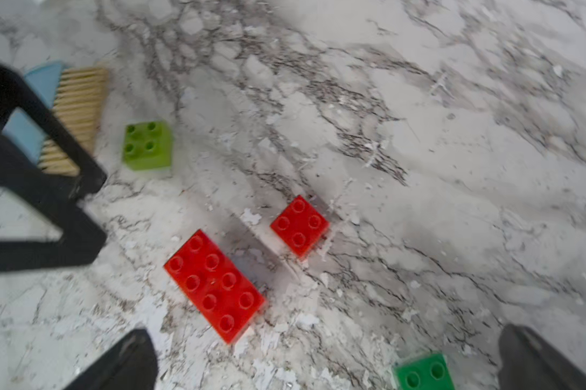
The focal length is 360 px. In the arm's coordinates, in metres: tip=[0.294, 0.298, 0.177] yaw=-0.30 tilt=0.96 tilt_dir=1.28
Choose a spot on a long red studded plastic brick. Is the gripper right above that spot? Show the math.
Long red studded plastic brick: at (207, 276)
Going straight down, the gripper lands at: (322, 353)
Offset right in the image ≈ -0.073 m
Offset up in the image ≈ 0.038 m
Image right, in the arm's axes = (cos(yaw), sin(yaw)) = (cos(-0.30), sin(-0.30)) = (0.955, -0.296)
Image up, in the arm's axes = (-sin(yaw), cos(yaw)) = (0.296, 0.955)
Move = offset right × image right + offset up × image up = -0.073 × (0.955, -0.296) + 0.038 × (0.296, 0.955) = (-0.058, 0.058) m
Goal = tip + move = (0.294, 0.298) + (-0.058, 0.058) = (0.236, 0.356) m
Distance to move = √((-0.058)² + 0.058²) = 0.082 m
Lined up (within 0.02 m)? 0.082 ≥ 0.02, so no
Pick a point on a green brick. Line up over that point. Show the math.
Green brick: at (426, 383)
Going straight down, the gripper lands at: (322, 353)
Offset right in the image ≈ 0.063 m
Offset up in the image ≈ -0.015 m
Image right, in the arm's axes = (cos(yaw), sin(yaw)) = (cos(-0.30), sin(-0.30)) = (0.955, -0.296)
Image up, in the arm's axes = (-sin(yaw), cos(yaw)) = (0.296, 0.955)
Move = offset right × image right + offset up × image up = 0.063 × (0.955, -0.296) + (-0.015) × (0.296, 0.955) = (0.056, -0.033) m
Goal = tip + move = (0.294, 0.298) + (0.056, -0.033) = (0.350, 0.265) m
Distance to move = √(0.056² + (-0.033)²) = 0.065 m
Lined up before moving (within 0.02 m)? 0.065 ≥ 0.02, so no
